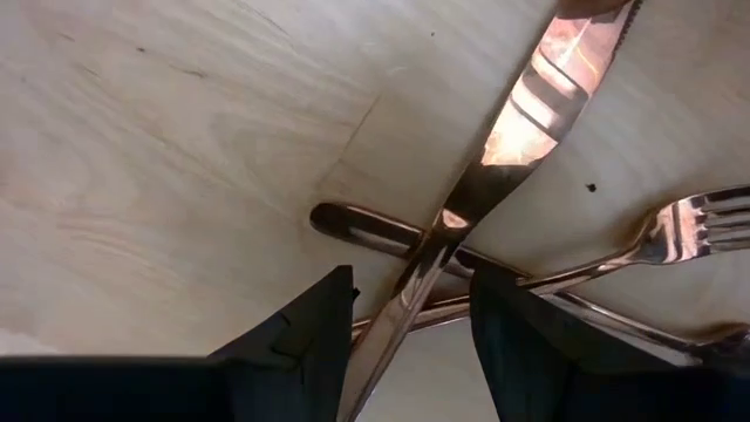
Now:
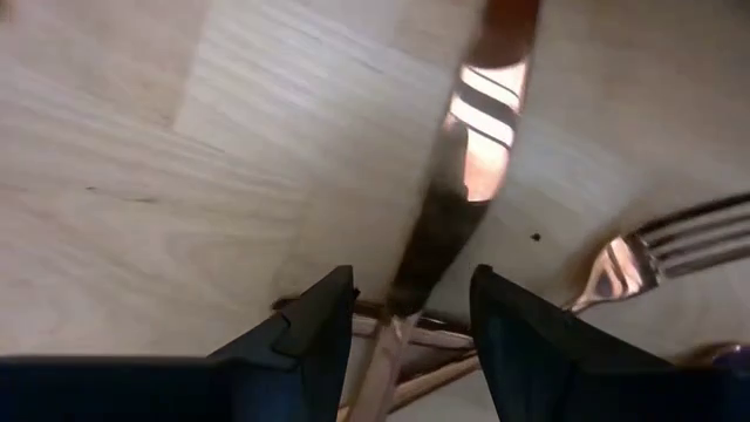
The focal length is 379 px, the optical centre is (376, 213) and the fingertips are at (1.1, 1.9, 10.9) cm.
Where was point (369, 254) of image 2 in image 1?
[422, 172]
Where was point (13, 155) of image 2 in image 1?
out of view
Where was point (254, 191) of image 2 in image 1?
[315, 85]
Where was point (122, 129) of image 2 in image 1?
out of view
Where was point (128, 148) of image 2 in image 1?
[186, 11]
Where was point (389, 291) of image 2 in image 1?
[433, 217]
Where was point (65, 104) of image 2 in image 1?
out of view
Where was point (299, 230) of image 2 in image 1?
[355, 136]
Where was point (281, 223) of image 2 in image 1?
[338, 125]
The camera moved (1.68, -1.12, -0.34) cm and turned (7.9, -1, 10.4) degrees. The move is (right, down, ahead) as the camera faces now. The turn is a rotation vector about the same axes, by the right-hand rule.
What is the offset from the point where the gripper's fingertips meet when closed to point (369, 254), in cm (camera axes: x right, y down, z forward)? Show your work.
Match in image 1: (422, 172)
Lens distortion: small
Without the rotation = (422, 172) rotated by (-7.9, 1, -10.4) degrees = (425, 216)
Parallax in x = 425 - 369 = 56 px
Pixels from centre = 425 - 376 = 49 px
Depth = (focal length * move right - pixels from centre * move ahead) / parallax = (379 * 1.68 - 49 * (-0.34)) / 56 = (636.72 - (-16.66)) / 56 = 653.38 / 56 = 11.7 cm
Right of the camera = (x - centre x) * depth / focal length = (369 - 376) * 11.7 / 379 = -0.2 cm
Down from the camera = (y - centre y) * depth / focal length = (254 - 213) * 11.7 / 379 = 1.3 cm
Offset = (right, down, depth) - fingertips = (-0.2, 1.3, 11.7) - (1.1, 1.9, 10.9) = (-1.3, -0.6, 0.8) cm
Is that point where the fingertips would close? maybe
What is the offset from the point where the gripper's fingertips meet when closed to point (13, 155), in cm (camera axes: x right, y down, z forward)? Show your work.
Match in image 1: out of view, so can't triangulate
Depth: about 11.3 cm
Right of the camera: about -11.0 cm
Down from the camera: about -1.8 cm
Offset = (right, down, depth) - fingertips = (-11.0, -1.8, 11.3) - (1.1, 1.9, 10.9) = (-12.1, -3.7, 0.4) cm
Is that point where the fingertips would close? no
